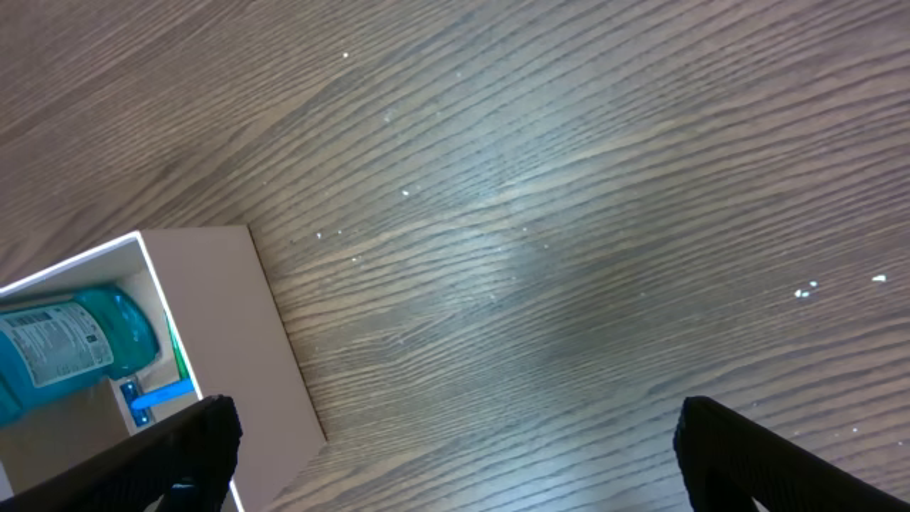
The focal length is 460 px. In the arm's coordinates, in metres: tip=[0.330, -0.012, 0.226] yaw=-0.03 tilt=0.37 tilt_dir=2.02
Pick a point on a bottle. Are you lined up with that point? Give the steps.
Bottle: pixel (77, 340)
Going straight down, the gripper lands at: (513, 271)
Error right in the image ≈ -0.313 m
Error up in the image ≈ -0.052 m
Image right, in the arm's axes = (cos(yaw), sin(yaw)) = (cos(-0.03), sin(-0.03)) = (1.000, -0.030)
Image up, in the arm's axes = (-sin(yaw), cos(yaw)) = (0.030, 1.000)
Move = error right × image right + error up × image up = -0.313 × (1.000, -0.030) + (-0.052) × (0.030, 1.000) = (-0.315, -0.043) m
New position = tip + move = (0.330, -0.012) + (-0.315, -0.043) = (0.015, -0.055) m
Length of the move = √((-0.315)² + (-0.043)²) = 0.318 m
Lined up (within 0.02 m)? 0.318 ≥ 0.02, so no
